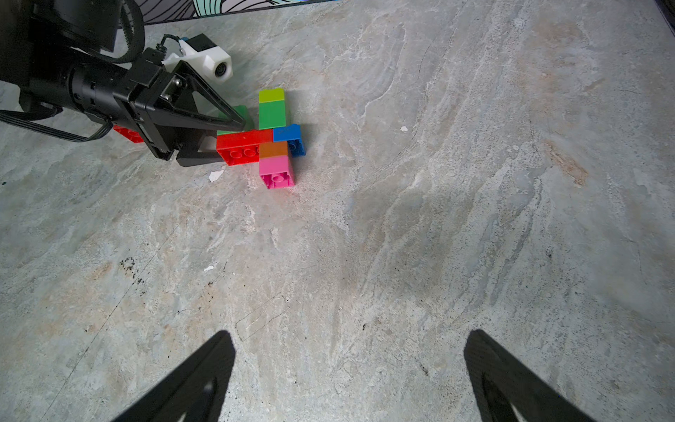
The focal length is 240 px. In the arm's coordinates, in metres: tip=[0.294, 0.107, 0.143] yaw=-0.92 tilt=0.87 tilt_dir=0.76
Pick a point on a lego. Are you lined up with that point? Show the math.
Lego: at (275, 135)
Spot straight below the gripper: (364, 328)
Gap right in the image ≈ -0.098 m
Gap up in the image ≈ 0.192 m
Image right, in the arm's axes = (cos(yaw), sin(yaw)) = (cos(-0.92), sin(-0.92)) = (0.606, -0.796)
Image up, in the arm's axes = (-sin(yaw), cos(yaw)) = (0.796, 0.606)
Move = gap right × image right + gap up × image up = -0.098 × (0.606, -0.796) + 0.192 × (0.796, 0.606) = (0.093, 0.194) m
New position = tip + move = (0.294, 0.107) + (0.093, 0.194) = (0.387, 0.301) m
Length of the move = √(0.093² + 0.194²) = 0.215 m
Lined up (within 0.02 m)? 0.215 ≥ 0.02, so no
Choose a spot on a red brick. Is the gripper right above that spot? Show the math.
Red brick: at (243, 146)
Spot straight below the gripper: (364, 328)
Gap right in the image ≈ -0.137 m
Gap up in the image ≈ 0.181 m
Image right, in the arm's axes = (cos(yaw), sin(yaw)) = (cos(-0.92), sin(-0.92)) = (0.606, -0.796)
Image up, in the arm's axes = (-sin(yaw), cos(yaw)) = (0.796, 0.606)
Move = gap right × image right + gap up × image up = -0.137 × (0.606, -0.796) + 0.181 × (0.796, 0.606) = (0.061, 0.219) m
New position = tip + move = (0.294, 0.107) + (0.061, 0.219) = (0.355, 0.326) m
Length of the move = √(0.061² + 0.219²) = 0.227 m
Lined up (within 0.02 m)? 0.227 ≥ 0.02, so no
